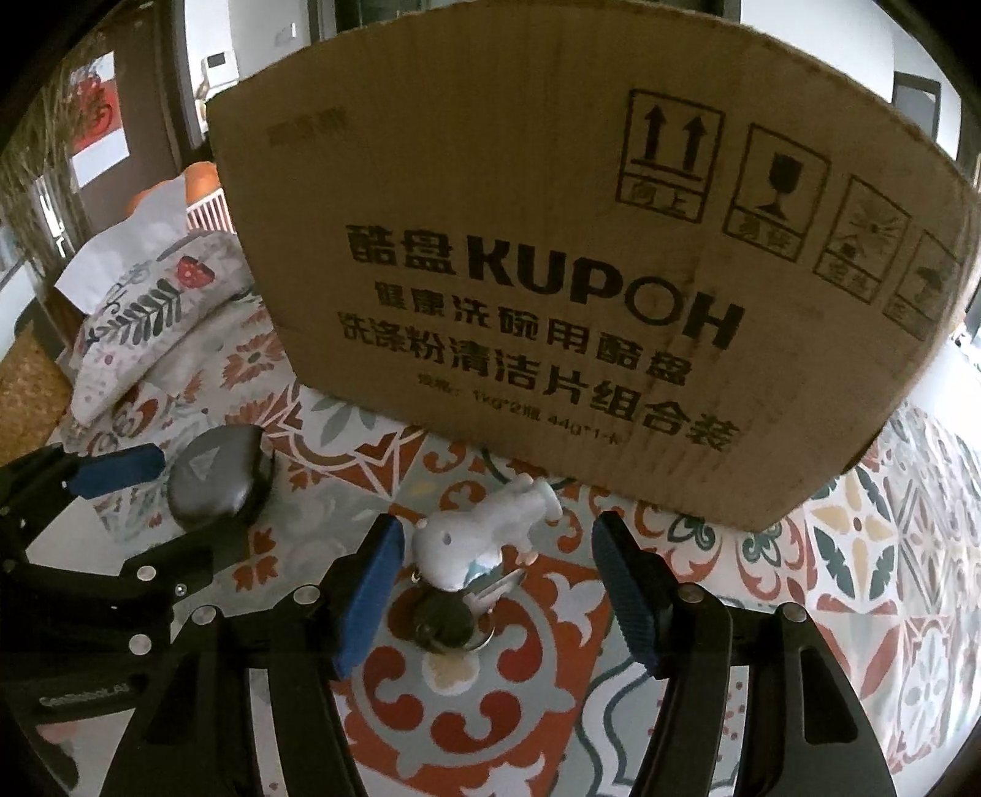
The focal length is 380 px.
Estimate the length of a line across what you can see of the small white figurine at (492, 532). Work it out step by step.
Actual size: about 5.1 cm
Edges: (417, 567), (559, 503)
Apparent size = sqrt((559 - 417)^2 + (567 - 503)^2) = 156 px
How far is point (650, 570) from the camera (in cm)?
8.2
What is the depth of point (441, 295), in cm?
9.8
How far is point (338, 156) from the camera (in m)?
0.072
